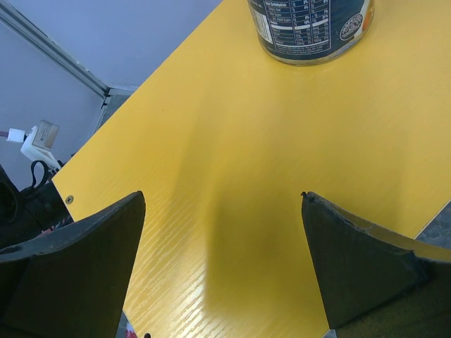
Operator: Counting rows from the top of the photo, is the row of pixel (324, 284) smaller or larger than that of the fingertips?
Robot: Larger.
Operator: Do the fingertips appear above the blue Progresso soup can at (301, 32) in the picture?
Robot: No.
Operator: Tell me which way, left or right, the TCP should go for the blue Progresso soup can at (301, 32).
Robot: Right.
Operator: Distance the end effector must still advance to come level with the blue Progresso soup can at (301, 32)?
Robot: Approximately 9.4 centimeters.
